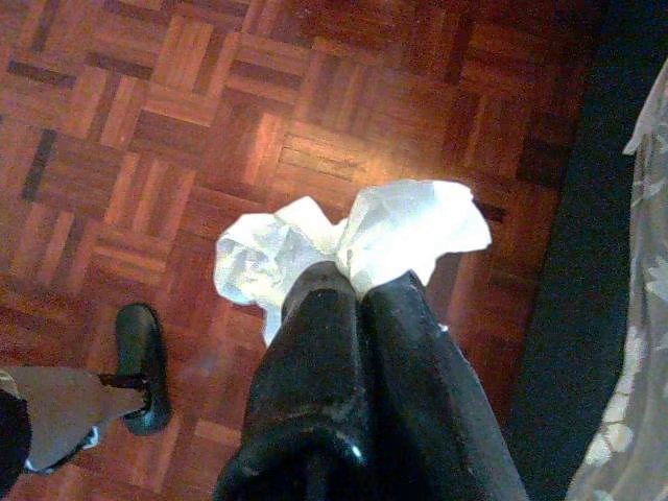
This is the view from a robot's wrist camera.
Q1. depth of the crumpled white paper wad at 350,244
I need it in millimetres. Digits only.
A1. 82

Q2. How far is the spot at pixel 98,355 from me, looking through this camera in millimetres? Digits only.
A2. 684

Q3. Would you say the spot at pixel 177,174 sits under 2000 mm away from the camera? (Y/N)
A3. Y.

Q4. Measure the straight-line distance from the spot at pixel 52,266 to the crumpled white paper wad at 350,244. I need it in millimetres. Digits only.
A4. 775

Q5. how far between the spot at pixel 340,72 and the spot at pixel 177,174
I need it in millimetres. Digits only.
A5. 326

